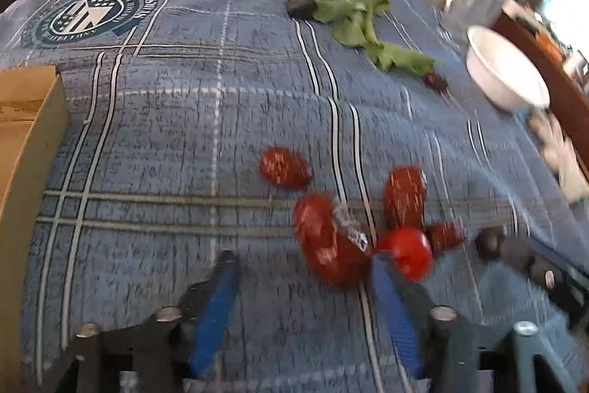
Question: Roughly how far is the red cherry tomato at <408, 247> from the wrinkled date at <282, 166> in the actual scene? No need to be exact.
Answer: 7 centimeters

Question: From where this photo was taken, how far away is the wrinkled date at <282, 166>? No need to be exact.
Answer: 15 centimeters

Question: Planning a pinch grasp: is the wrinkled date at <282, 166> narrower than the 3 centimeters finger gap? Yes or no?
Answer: yes

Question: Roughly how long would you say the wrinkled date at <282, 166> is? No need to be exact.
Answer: 3 centimeters

